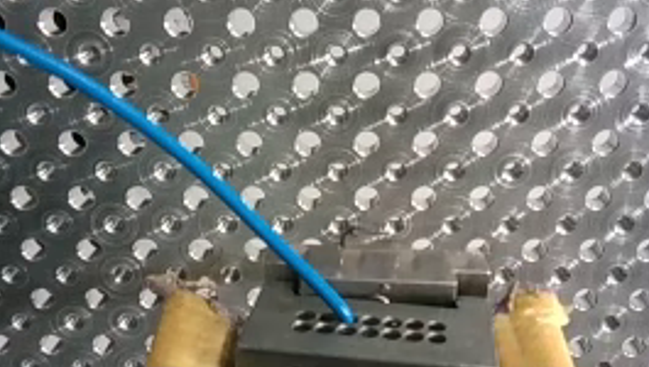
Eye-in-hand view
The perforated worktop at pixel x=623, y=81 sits 244 mm from the camera.
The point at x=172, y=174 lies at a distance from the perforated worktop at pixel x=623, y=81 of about 156 mm.
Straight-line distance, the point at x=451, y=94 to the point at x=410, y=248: 59 mm.
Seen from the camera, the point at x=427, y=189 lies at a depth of 260 mm.
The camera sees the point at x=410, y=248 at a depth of 267 mm.
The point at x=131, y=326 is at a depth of 283 mm.
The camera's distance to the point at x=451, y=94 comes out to 246 mm.
